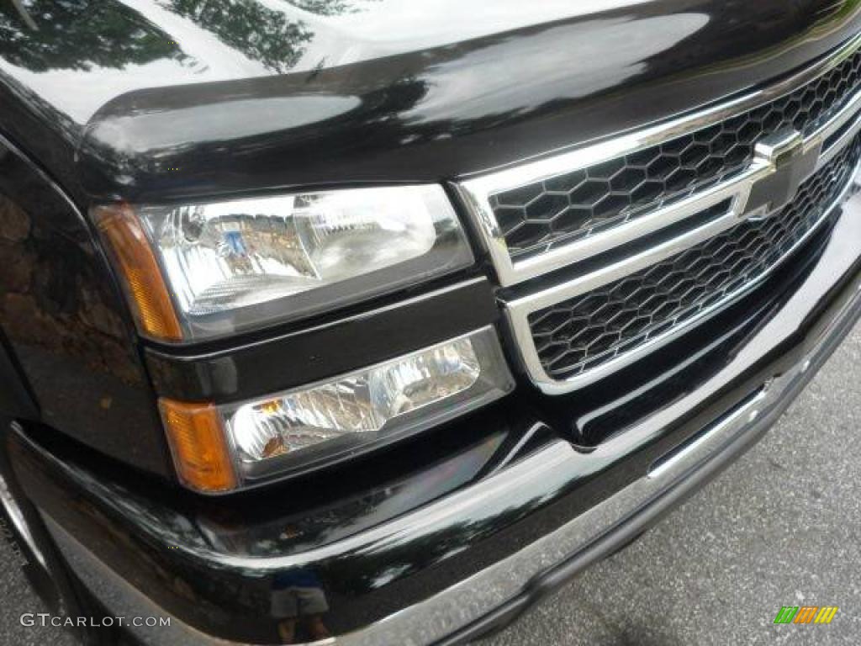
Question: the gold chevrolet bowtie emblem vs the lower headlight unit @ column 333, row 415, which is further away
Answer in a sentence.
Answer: The gold chevrolet bowtie emblem is deeper.

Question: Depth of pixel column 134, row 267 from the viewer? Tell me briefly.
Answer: Roughly 4.0 feet.

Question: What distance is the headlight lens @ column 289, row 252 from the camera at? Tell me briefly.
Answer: Around 4.2 feet.

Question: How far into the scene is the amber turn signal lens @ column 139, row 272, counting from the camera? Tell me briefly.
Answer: Roughly 4.0 feet.

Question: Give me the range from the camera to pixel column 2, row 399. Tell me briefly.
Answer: About 4.9 feet.

